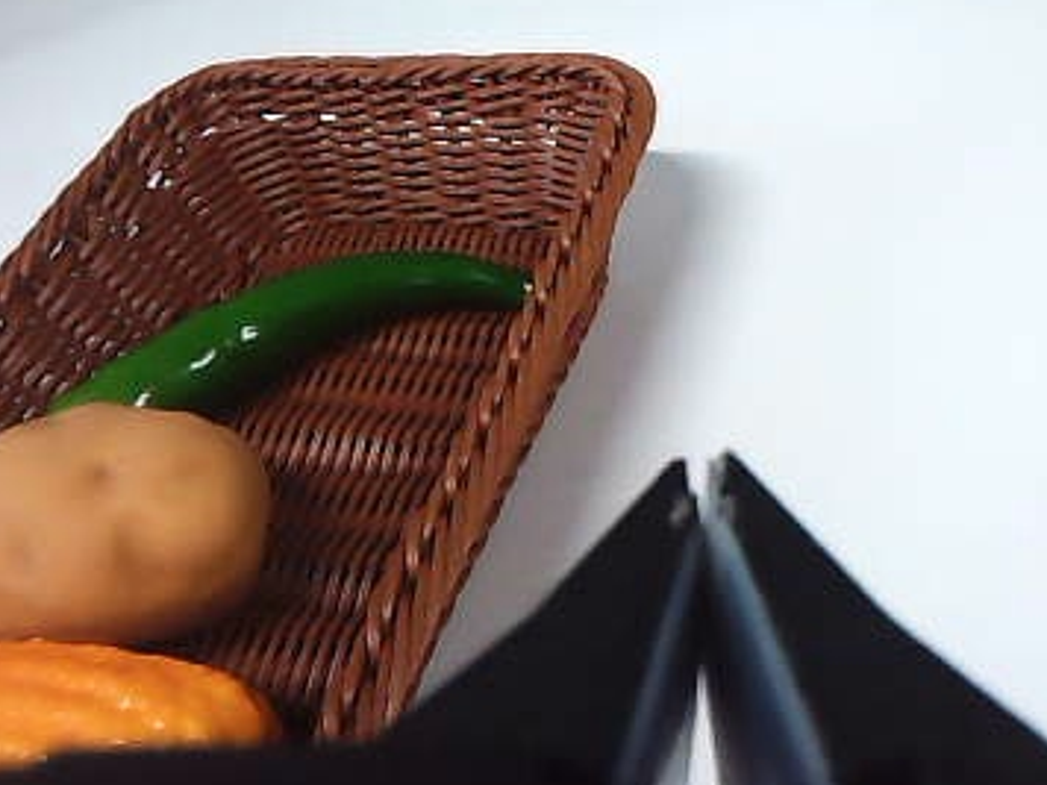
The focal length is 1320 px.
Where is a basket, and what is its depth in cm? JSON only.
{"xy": [260, 169], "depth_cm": 47.9}
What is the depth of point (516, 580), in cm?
36.9
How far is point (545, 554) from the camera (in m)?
0.374
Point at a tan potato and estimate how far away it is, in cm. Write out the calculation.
Position in the image: (104, 521)
Endpoints: (88, 639), (94, 403)
Size in pixels = √((94 − 88)² + (639 − 403)²) = 236 px
Actual size ≈ 6.0 cm
Distance = focal length × actual size ÷ size in pixels = 1320 × 6.0 ÷ 236 = 33.6 cm
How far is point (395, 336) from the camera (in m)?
0.429
